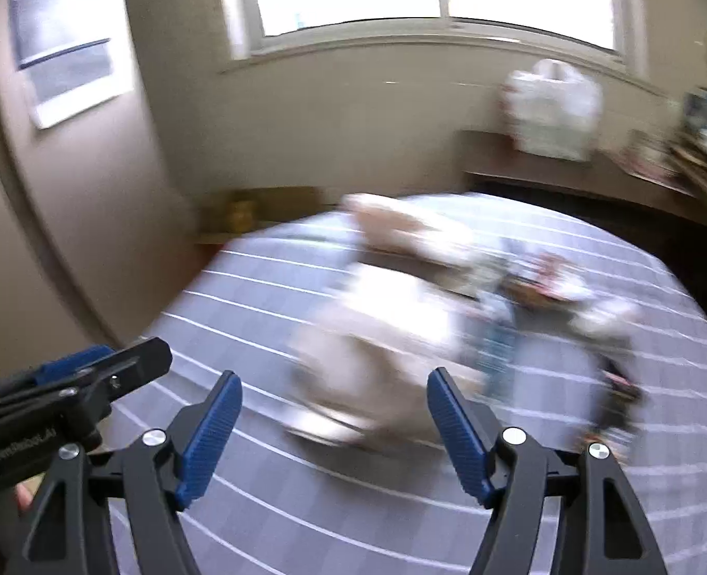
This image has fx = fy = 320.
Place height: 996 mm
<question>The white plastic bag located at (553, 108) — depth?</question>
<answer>~0.605 meters</answer>
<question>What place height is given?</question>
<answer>The place height given is 996 mm.</answer>
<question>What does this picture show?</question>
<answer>It shows a gripper with blue-padded fingers over a striped cloth surface holding a blurry pile of pale material and several small items.</answer>
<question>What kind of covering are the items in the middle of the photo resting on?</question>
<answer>They are resting on a grey-blue cloth with white lines across it.</answer>
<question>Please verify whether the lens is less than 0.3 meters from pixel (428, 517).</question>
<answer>yes</answer>
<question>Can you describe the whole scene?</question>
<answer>A room with beige walls and a bright window has a large surface covered in a grey-blue lined cloth, with a blurry pale heap and assorted small items on it. Behind it, a white plastic bag stands on a dark wooden piece of furniture. Black gripper fingers with blue pads reach in from the bottom of the view.</answer>
